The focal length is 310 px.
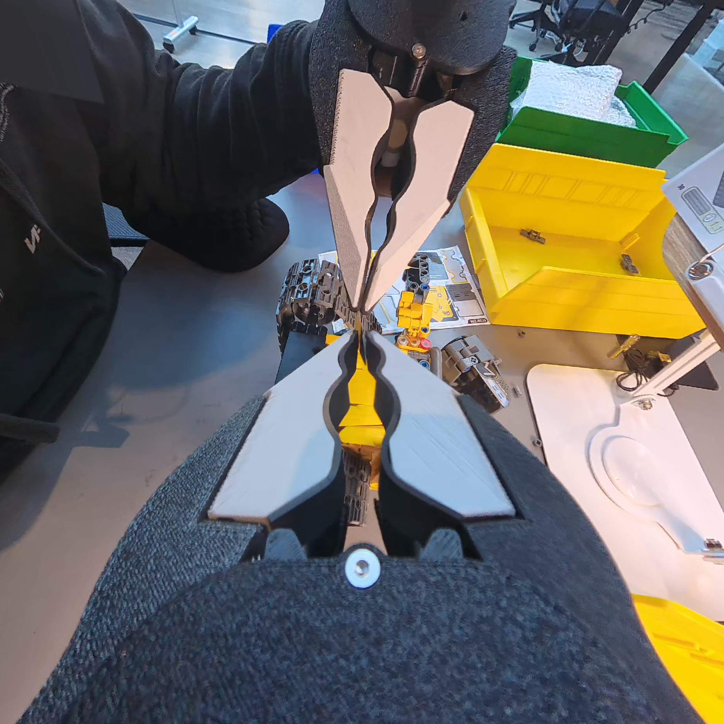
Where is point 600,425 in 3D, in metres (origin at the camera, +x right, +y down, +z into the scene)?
(0.245, 0.066, 0.319)

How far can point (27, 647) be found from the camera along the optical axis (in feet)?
0.621

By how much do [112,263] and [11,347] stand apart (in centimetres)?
14.4

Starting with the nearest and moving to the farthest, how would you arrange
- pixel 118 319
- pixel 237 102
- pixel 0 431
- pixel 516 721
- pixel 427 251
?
pixel 516 721, pixel 0 431, pixel 237 102, pixel 118 319, pixel 427 251

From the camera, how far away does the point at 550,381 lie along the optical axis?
33.9 centimetres

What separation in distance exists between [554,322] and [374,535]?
30.9cm

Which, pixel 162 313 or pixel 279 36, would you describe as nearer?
pixel 279 36

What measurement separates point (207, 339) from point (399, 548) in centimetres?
25.4

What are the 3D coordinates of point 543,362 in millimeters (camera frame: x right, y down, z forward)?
(205, 2, 353)

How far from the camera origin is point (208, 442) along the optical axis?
0.080 m

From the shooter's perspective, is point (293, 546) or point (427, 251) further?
point (427, 251)

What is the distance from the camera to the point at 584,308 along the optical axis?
1.108 feet

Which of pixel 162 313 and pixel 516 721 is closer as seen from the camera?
pixel 516 721

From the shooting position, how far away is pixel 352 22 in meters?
0.137

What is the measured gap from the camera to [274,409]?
0.090 m

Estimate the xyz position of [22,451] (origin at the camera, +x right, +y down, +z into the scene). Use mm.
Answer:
(-255, 68, 238)

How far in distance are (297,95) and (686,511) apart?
0.478 m

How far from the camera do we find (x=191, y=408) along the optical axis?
275 mm

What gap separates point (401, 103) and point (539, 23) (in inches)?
190.06

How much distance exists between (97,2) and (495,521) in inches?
17.09

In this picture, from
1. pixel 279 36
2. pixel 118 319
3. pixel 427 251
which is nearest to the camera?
pixel 279 36

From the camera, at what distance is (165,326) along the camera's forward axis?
311 millimetres

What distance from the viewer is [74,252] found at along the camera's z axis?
259 millimetres
